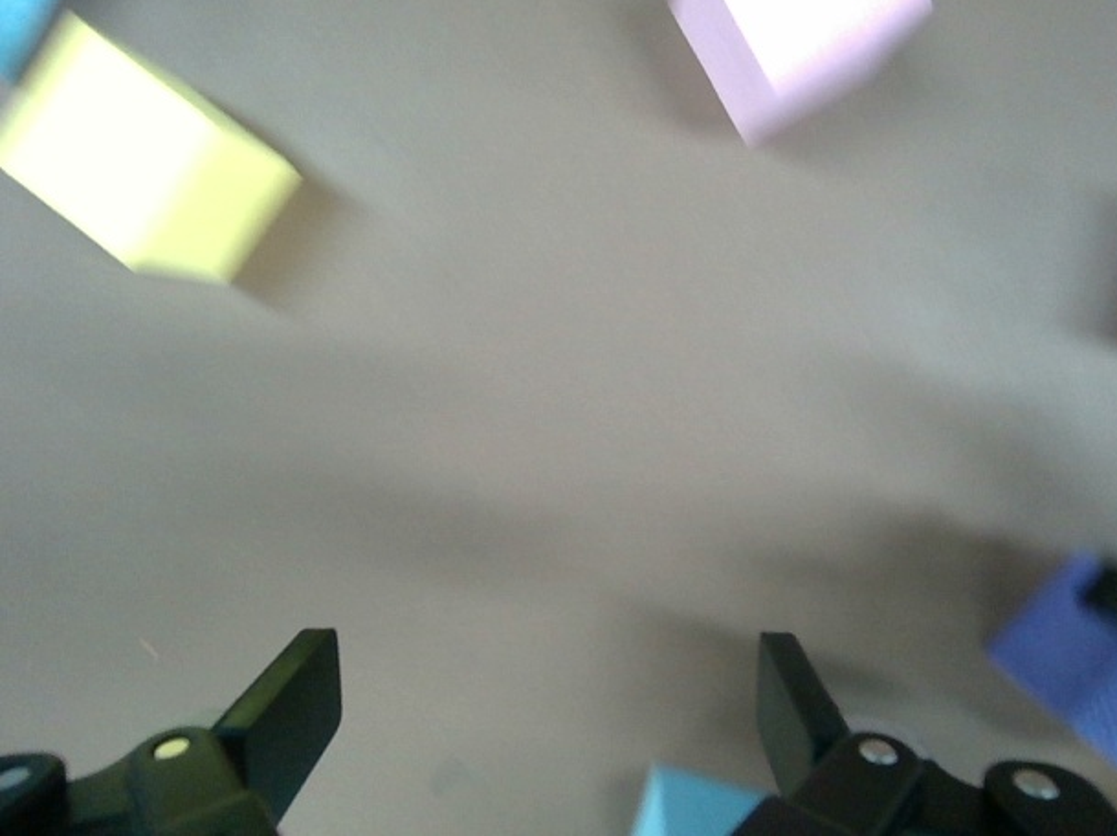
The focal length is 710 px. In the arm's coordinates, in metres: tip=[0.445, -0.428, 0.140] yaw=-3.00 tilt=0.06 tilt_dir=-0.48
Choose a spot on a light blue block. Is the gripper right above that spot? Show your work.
Light blue block: pixel (686, 803)
Where the gripper would land: (586, 526)
Error right in the picture: about 0.041 m
Error up in the picture: about -0.116 m
Picture right, in the arm's axes = (cos(yaw), sin(yaw)) = (cos(-3.00), sin(-3.00)) = (-0.990, -0.141)
Picture up, in the arm's axes = (-sin(yaw), cos(yaw)) = (0.141, -0.990)
Move = error right * picture right + error up * picture up = 0.041 * (-0.990, -0.141) + (-0.116) * (0.141, -0.990) = (-0.057, 0.109) m
New position = tip + move = (0.445, -0.428) + (-0.057, 0.109) = (0.388, -0.319) m
Distance to move = sqrt((-0.057)^2 + 0.109^2) = 0.123 m
Lined up (within 0.02 m)? 0.123 >= 0.02, so no
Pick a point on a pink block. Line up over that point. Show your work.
Pink block: pixel (784, 30)
Where the gripper would land: (586, 526)
Error right in the picture: about 0.073 m
Error up in the picture: about 0.178 m
Picture right, in the arm's axes = (cos(yaw), sin(yaw)) = (cos(-3.00), sin(-3.00)) = (-0.990, -0.141)
Picture up, in the arm's axes = (-sin(yaw), cos(yaw)) = (0.141, -0.990)
Move = error right * picture right + error up * picture up = 0.073 * (-0.990, -0.141) + 0.178 * (0.141, -0.990) = (-0.047, -0.187) m
New position = tip + move = (0.445, -0.428) + (-0.047, -0.187) = (0.398, -0.615) m
Distance to move = sqrt((-0.047)^2 + (-0.187)^2) = 0.193 m
Lined up already (within 0.02 m)? 0.193 >= 0.02, so no
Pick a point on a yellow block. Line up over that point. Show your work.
Yellow block: pixel (112, 140)
Where the gripper would land: (586, 526)
Error right in the picture: about -0.163 m
Error up in the picture: about 0.156 m
Picture right, in the arm's axes = (cos(yaw), sin(yaw)) = (cos(-3.00), sin(-3.00)) = (-0.990, -0.141)
Picture up, in the arm's axes = (-sin(yaw), cos(yaw)) = (0.141, -0.990)
Move = error right * picture right + error up * picture up = -0.163 * (-0.990, -0.141) + 0.156 * (0.141, -0.990) = (0.183, -0.131) m
New position = tip + move = (0.445, -0.428) + (0.183, -0.131) = (0.628, -0.559) m
Distance to move = sqrt(0.183^2 + (-0.131)^2) = 0.225 m
Lined up already (within 0.02 m)? 0.225 >= 0.02, so no
